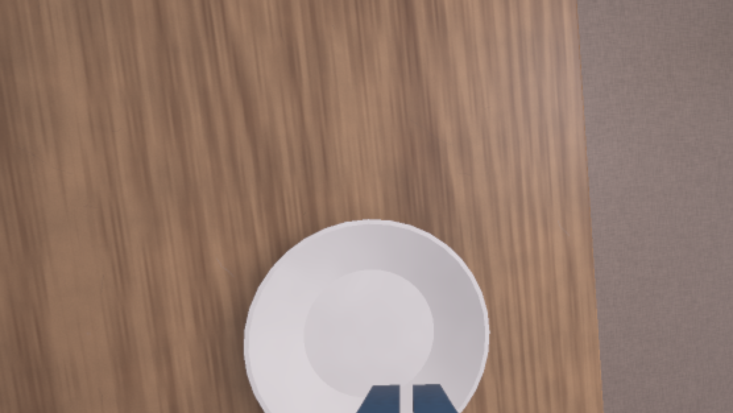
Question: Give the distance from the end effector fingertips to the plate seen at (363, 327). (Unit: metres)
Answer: 0.212

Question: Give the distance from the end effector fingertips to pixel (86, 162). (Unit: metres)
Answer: 0.282

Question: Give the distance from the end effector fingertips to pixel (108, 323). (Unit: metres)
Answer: 0.268

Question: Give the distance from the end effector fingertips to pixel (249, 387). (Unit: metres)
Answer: 0.238

